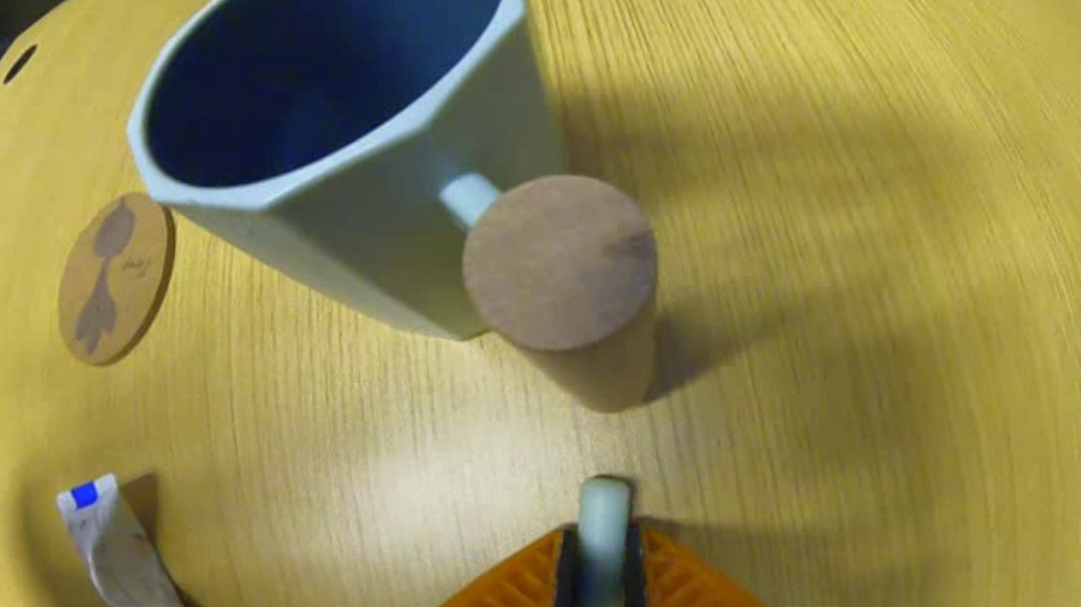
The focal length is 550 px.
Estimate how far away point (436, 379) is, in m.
0.16
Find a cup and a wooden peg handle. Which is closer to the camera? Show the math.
Cup: pixel (344, 112), depth ≈ 13.0 cm
Wooden peg handle: pixel (556, 252), depth ≈ 5.9 cm
Compare the depths: 5.9 < 13.0
Answer: wooden peg handle
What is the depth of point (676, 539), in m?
0.14
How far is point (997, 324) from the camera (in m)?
0.15
